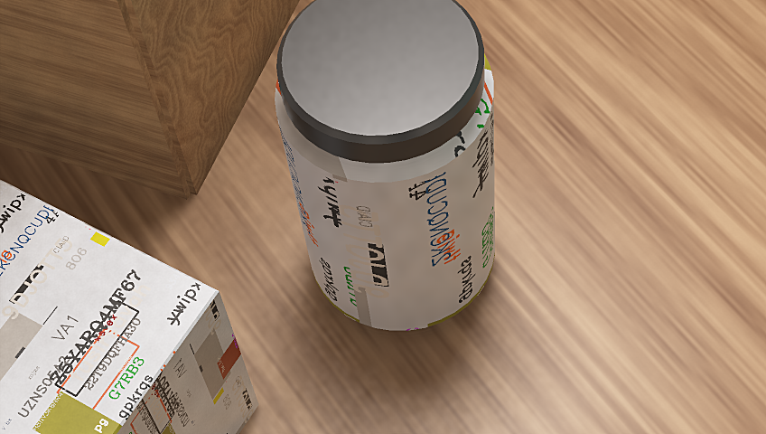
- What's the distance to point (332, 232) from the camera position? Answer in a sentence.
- The z-distance from the camera to point (332, 232) is 515 mm.
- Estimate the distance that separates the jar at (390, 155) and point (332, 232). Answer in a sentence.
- From the jar at (390, 155) to point (332, 232) it is 58 mm.
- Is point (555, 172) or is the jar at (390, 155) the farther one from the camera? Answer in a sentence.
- From the camera's viewpoint, the farther of point (555, 172) and the jar at (390, 155) is point (555, 172).
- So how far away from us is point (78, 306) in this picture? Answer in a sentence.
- Point (78, 306) has a depth from the camera of 481 mm.
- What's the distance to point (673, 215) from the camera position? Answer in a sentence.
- Point (673, 215) lies at roughly 592 mm from the camera.
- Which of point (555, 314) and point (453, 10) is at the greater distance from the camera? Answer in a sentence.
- Ranking point (555, 314) and point (453, 10) by depth, the farther comes out as point (555, 314).
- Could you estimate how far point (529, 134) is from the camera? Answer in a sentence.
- The image puts point (529, 134) at a depth of 618 mm.
